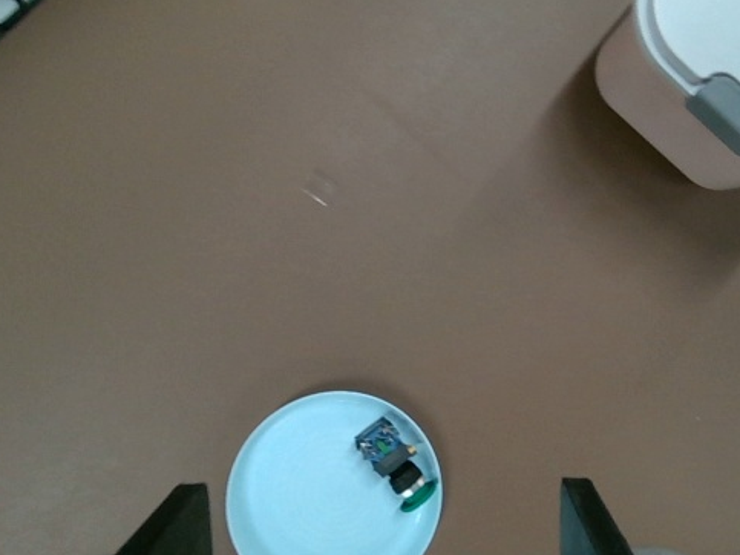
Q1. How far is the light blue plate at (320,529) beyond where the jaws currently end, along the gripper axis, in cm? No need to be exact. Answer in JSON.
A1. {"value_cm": 34}

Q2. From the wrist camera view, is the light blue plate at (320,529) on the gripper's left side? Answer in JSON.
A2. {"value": true}

